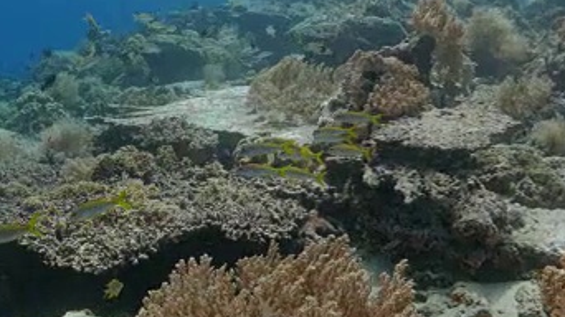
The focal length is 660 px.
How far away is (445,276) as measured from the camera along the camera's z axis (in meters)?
6.21

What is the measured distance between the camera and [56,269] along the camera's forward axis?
21.0 ft

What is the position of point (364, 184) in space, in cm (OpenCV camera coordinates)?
(85, 27, 706)

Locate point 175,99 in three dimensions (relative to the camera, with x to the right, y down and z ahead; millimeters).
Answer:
(-2488, -1367, 15075)

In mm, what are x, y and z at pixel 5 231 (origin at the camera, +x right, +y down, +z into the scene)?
(-2656, 708, 6121)

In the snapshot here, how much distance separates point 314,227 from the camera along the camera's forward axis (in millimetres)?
6692

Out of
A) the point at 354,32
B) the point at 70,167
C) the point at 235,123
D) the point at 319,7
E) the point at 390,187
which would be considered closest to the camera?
the point at 390,187

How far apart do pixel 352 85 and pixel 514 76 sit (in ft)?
22.3

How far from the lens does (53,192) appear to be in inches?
307

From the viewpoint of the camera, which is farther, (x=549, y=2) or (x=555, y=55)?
(x=549, y=2)

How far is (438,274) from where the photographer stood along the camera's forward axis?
6.23m

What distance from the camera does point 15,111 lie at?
19100mm

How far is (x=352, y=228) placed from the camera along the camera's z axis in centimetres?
701

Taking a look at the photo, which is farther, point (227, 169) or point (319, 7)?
point (319, 7)

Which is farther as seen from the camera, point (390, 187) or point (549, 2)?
point (549, 2)

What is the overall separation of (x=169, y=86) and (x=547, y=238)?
13.6 metres

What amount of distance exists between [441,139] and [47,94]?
1491 centimetres

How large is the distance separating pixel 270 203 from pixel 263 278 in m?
2.41

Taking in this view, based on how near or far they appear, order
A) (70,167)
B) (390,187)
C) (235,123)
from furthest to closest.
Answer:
(235,123) → (70,167) → (390,187)

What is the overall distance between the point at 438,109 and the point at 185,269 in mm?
4545

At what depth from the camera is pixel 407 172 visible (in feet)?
22.5

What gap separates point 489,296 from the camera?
19.3 ft

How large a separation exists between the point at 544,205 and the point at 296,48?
52.3 ft
